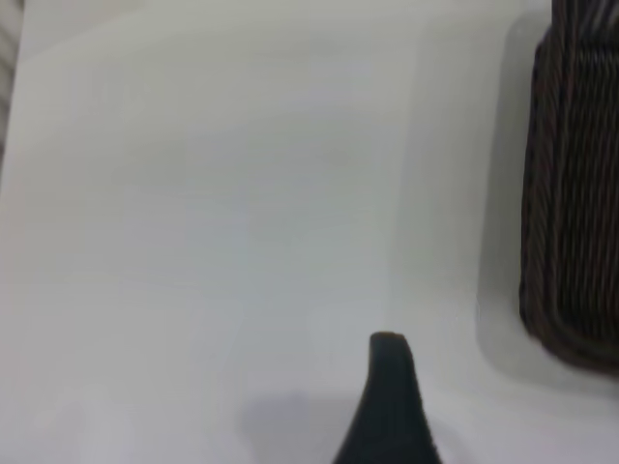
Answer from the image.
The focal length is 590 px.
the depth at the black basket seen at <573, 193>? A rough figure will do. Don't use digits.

four hundred forty-five millimetres

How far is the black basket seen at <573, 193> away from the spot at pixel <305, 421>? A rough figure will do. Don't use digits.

two hundred sixty millimetres

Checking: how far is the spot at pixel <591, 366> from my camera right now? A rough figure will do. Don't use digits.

one hundred seventeen millimetres

